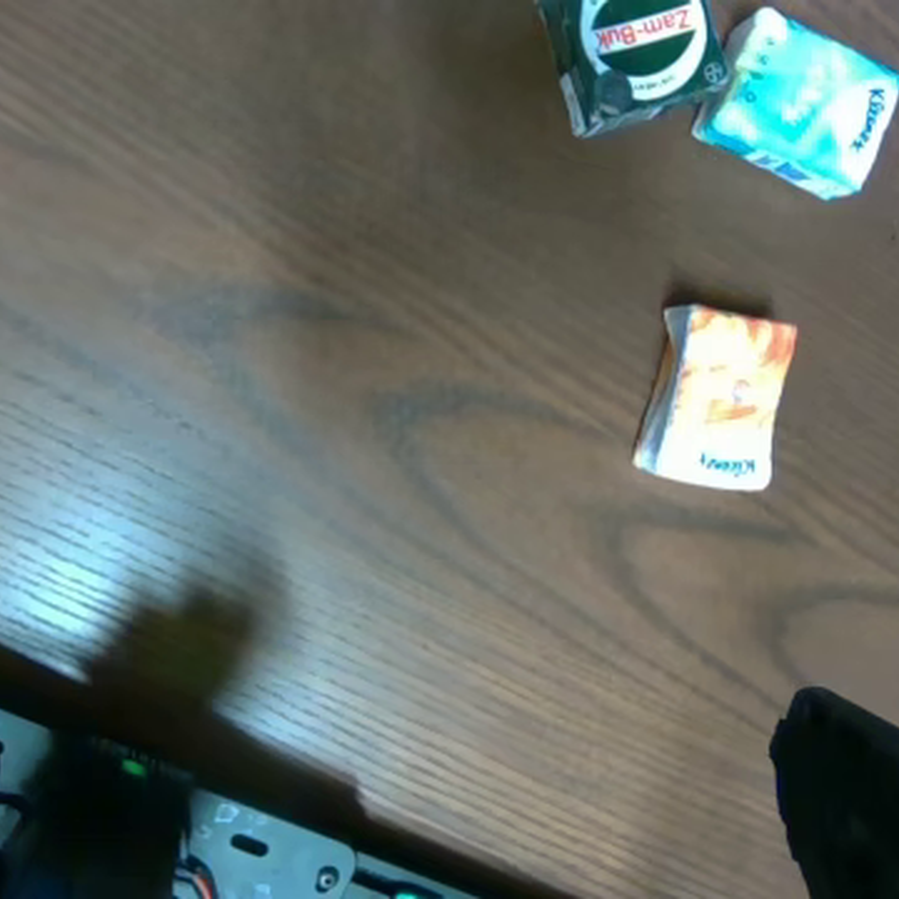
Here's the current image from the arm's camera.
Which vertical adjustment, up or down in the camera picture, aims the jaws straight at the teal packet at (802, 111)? Up.
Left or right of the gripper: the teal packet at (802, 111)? Right.
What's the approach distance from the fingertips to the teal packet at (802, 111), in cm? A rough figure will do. 30 cm.
